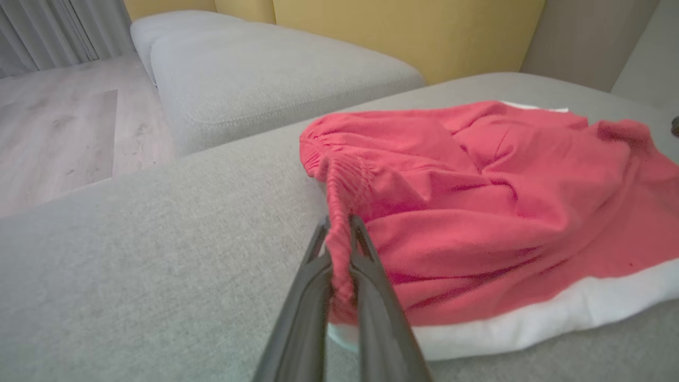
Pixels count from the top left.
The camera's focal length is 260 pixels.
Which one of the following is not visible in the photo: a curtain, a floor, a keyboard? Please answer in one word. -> Keyboard
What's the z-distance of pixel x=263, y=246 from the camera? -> The depth is 15.6 centimetres.
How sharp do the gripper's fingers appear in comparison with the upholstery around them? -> The gripper's fingers appear blurrier than the upholstery around them.
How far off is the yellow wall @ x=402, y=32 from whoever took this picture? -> That's 68.9 centimetres.
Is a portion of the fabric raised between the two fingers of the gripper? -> Yes, a portion of the fabric is raised between the two fingers.
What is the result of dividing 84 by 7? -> The result is 12.
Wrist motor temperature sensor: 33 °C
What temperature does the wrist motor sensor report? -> The wrist motor sensor reports a temperature of 33 °C.
